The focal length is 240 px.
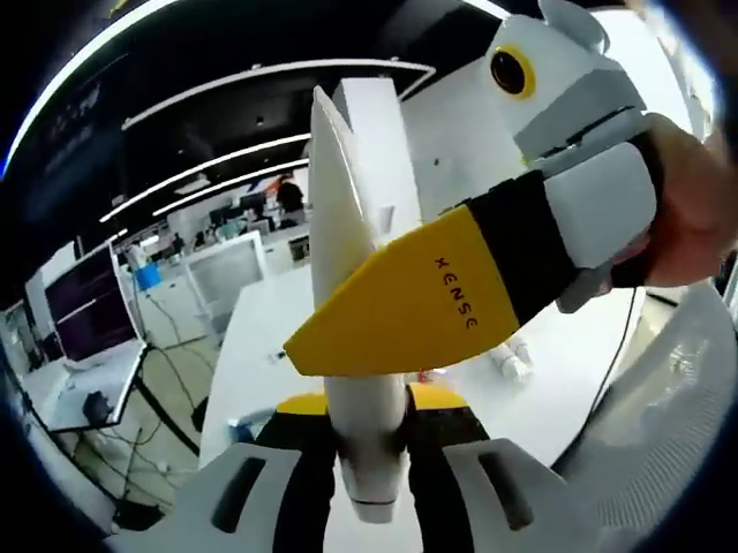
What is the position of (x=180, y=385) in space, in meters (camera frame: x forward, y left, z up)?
(1.488, 1.696, -0.957)

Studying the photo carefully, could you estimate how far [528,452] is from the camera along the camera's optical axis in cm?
18.9

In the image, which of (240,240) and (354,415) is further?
(240,240)

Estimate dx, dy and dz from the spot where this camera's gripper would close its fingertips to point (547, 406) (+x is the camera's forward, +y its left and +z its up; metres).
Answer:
(0.113, -0.241, -0.128)

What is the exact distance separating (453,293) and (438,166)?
374.6cm

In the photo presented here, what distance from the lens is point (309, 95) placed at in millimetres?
2773

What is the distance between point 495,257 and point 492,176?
3.122 meters

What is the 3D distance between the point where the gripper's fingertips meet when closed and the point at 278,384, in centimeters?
36.9

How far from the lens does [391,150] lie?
2796 mm

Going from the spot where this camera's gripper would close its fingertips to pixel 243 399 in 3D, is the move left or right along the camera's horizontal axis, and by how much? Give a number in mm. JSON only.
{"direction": "left", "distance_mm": 243}

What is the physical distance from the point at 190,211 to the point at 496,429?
6.601 metres

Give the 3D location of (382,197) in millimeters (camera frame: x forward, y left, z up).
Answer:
(2900, -108, 969)

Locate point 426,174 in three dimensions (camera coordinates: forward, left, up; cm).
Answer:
(358.3, -83.3, 161.6)

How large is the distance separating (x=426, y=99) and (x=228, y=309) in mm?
3738

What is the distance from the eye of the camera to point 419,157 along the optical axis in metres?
3.583

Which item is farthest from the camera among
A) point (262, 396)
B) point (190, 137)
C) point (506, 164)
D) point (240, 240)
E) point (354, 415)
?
point (190, 137)

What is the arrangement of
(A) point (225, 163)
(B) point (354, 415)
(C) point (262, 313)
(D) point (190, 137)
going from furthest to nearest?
(A) point (225, 163) > (D) point (190, 137) > (C) point (262, 313) > (B) point (354, 415)

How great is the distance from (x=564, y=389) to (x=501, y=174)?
2.851m

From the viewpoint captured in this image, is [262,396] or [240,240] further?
[240,240]

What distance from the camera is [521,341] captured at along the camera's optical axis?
336 millimetres

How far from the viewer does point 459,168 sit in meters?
2.966

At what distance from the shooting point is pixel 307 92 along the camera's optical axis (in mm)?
2681

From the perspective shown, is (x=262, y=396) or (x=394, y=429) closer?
(x=394, y=429)

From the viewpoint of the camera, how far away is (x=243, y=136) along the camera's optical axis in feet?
11.304

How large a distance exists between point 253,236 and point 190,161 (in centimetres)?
415.3

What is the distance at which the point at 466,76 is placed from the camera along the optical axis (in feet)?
7.086

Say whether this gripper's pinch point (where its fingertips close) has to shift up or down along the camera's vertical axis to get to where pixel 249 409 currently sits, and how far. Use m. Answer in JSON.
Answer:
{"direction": "down", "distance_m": 0.186}
